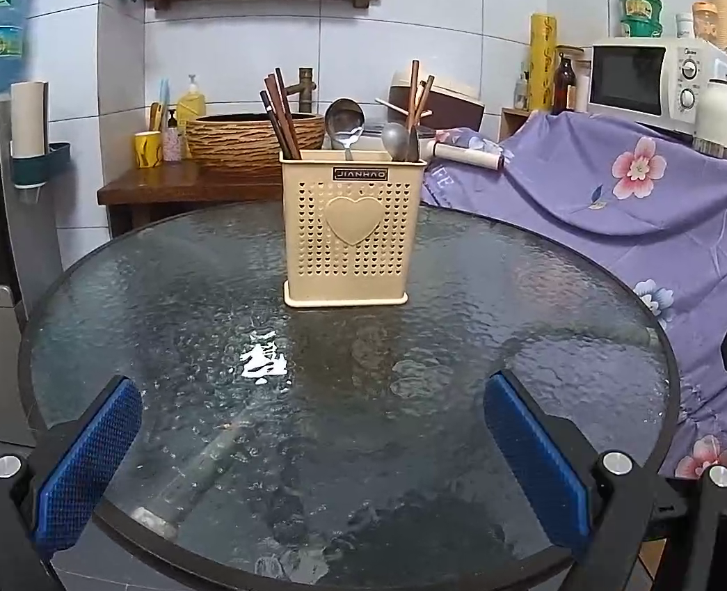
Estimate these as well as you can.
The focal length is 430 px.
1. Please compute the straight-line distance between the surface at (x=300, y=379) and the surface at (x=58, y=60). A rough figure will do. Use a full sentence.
In the real scene, the surface at (x=300, y=379) and the surface at (x=58, y=60) are separated by 41 in, point to point.
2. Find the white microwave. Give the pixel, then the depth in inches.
(x=642, y=78), 34 in
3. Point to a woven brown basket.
(x=232, y=140)
